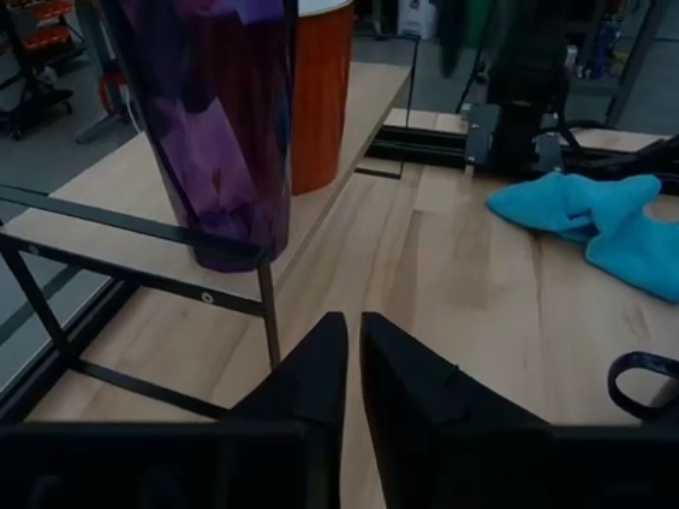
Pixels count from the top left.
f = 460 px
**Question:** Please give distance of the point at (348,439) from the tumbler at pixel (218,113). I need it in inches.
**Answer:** roughly 9.8 inches

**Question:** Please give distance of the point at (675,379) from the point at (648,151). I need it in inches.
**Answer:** roughly 13.9 inches

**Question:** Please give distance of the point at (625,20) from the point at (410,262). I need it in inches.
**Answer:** roughly 146.5 inches

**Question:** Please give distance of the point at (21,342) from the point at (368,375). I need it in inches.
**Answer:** roughly 68.4 inches

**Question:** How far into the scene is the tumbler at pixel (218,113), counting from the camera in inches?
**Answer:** roughly 7.6 inches

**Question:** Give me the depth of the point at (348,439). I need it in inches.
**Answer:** roughly 13.2 inches

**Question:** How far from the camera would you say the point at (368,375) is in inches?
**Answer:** roughly 3.8 inches

